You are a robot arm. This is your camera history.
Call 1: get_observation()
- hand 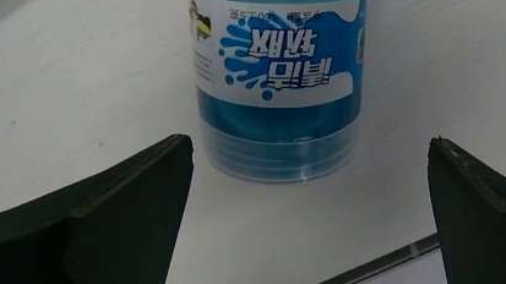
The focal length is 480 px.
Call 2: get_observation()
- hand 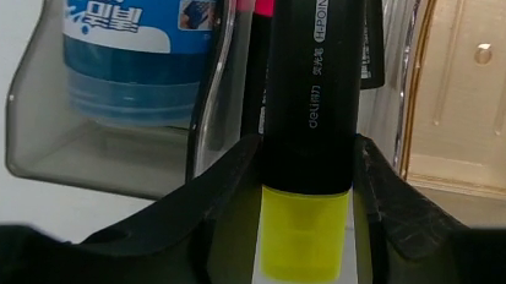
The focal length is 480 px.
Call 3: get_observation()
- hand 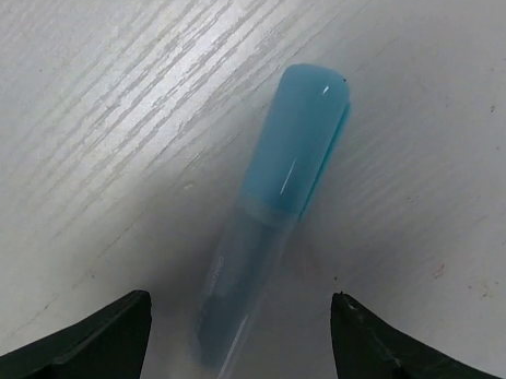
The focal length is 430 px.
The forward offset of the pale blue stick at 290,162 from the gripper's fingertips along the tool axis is 2.0 centimetres.
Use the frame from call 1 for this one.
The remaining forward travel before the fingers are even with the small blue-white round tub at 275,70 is 2.2 centimetres.
